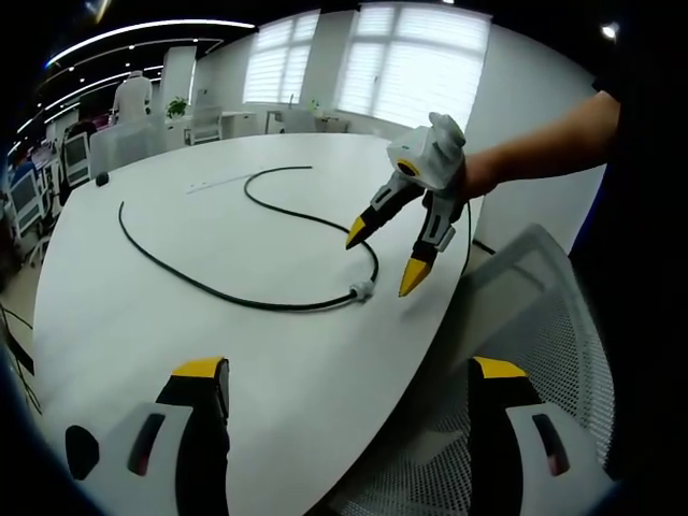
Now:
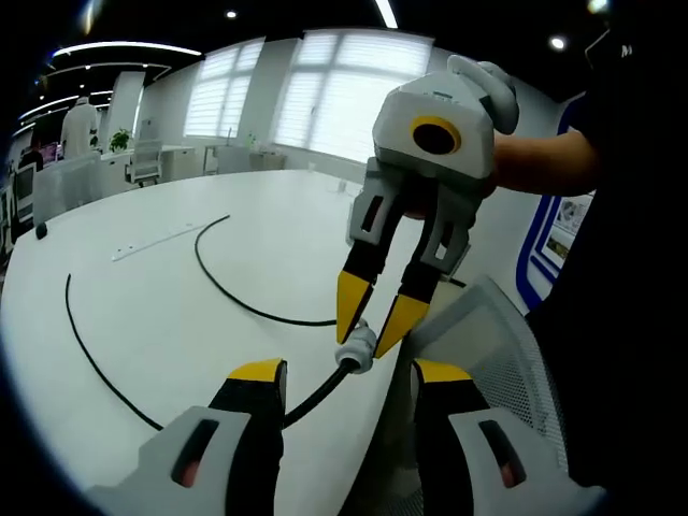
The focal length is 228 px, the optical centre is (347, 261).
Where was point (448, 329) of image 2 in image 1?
[504, 272]
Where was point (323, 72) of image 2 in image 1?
[383, 43]
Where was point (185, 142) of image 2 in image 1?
[246, 108]
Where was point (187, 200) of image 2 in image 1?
[257, 152]
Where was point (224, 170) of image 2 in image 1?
[289, 131]
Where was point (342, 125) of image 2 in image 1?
[406, 94]
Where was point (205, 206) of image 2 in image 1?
[276, 157]
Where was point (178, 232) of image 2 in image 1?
[252, 174]
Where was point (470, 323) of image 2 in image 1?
[524, 266]
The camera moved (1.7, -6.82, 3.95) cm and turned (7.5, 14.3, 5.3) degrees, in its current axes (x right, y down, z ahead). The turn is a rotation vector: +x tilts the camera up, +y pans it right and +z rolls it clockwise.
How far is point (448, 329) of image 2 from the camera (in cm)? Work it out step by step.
Match in image 1: (504, 272)
Lens distortion: too large to triangulate
Estimated depth ≈ 33.6 cm
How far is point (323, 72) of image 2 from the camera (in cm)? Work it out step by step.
Match in image 1: (383, 43)
Lens distortion: too large to triangulate
Estimated depth ≈ 217.7 cm
